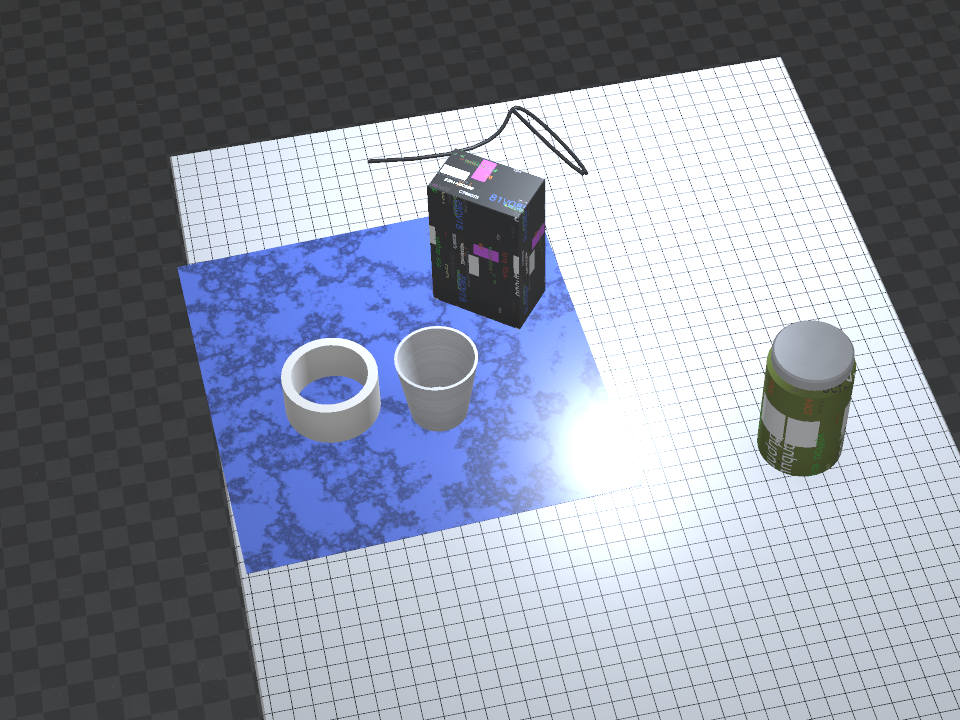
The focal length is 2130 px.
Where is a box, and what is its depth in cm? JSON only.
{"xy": [487, 237], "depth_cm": 210.8}
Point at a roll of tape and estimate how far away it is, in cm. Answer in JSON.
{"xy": [327, 364], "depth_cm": 214.4}
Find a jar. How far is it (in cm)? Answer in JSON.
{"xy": [806, 398], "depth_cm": 196.6}
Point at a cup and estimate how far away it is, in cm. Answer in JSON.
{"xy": [437, 375], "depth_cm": 213.1}
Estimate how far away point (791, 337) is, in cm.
198.6
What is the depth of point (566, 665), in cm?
193.4
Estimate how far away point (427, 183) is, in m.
2.332
